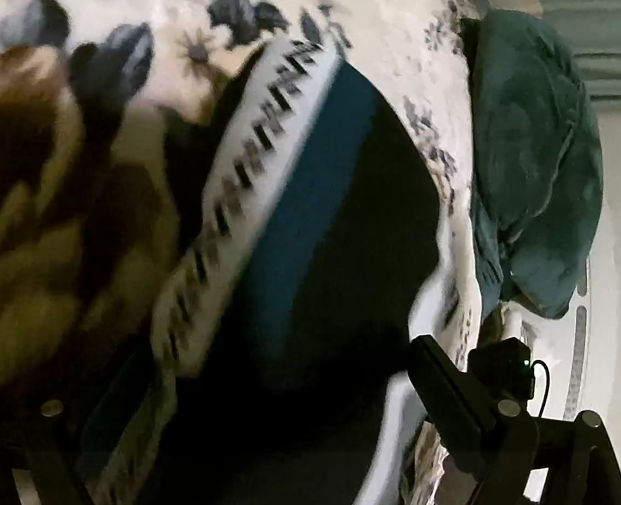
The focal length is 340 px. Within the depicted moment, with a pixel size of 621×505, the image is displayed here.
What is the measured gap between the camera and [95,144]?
0.271 ft

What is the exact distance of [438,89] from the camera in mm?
387

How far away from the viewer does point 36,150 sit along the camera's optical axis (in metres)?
0.067

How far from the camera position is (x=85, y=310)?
8.2 cm

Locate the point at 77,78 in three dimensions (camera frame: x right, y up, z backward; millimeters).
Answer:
(-71, 54, -74)

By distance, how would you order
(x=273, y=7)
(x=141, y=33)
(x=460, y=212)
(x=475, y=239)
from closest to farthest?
(x=141, y=33) → (x=273, y=7) → (x=460, y=212) → (x=475, y=239)

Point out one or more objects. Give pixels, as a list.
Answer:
- folded dark garment (330, 226)
- green light (527, 363)

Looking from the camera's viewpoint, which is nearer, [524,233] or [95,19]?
[95,19]

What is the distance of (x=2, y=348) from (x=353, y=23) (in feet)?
0.912

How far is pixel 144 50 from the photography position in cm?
9.1

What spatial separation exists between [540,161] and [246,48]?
678 mm

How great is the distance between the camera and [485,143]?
20.52 inches

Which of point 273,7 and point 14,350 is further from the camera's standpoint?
point 273,7

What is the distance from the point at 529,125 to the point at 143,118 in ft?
2.257

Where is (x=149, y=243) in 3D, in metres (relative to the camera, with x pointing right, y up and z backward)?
(-0.053, 0.003, -0.101)

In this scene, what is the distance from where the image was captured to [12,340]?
63mm

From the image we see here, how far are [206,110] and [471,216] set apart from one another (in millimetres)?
542

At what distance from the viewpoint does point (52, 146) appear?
0.071 metres
